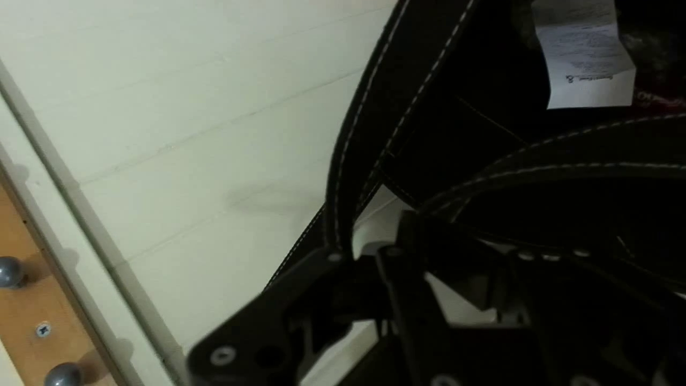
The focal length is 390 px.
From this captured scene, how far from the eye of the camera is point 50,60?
376mm

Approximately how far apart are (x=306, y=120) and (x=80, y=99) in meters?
0.221

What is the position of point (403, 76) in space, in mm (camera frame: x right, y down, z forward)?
(24, -51, 168)

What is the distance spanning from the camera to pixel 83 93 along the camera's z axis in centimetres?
37.5

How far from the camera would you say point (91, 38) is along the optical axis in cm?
40.2

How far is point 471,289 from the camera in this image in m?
0.134

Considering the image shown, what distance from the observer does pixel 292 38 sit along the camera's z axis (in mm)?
505

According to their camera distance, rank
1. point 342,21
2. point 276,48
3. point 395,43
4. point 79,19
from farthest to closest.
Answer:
point 342,21 → point 276,48 → point 79,19 → point 395,43

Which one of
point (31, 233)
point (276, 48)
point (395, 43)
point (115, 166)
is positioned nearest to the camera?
point (395, 43)

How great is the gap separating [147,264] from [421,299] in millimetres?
300

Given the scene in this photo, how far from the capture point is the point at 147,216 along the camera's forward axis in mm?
347

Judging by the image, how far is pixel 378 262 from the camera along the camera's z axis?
12.3 centimetres

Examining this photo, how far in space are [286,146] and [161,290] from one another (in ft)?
0.624

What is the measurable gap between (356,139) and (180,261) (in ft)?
0.779

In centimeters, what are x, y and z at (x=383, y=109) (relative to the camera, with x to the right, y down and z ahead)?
(1.6, -3.7, 17.2)

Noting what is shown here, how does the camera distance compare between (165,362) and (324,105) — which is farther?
(324,105)

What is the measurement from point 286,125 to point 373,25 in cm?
24.4

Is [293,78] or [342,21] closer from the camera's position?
[293,78]

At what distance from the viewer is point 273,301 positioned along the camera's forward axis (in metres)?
0.101

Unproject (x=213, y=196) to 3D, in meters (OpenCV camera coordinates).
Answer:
(-0.127, 0.002, 0.376)

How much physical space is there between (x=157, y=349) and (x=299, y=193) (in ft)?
0.616

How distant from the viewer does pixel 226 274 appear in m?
0.350

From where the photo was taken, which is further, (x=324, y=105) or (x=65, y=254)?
(x=324, y=105)
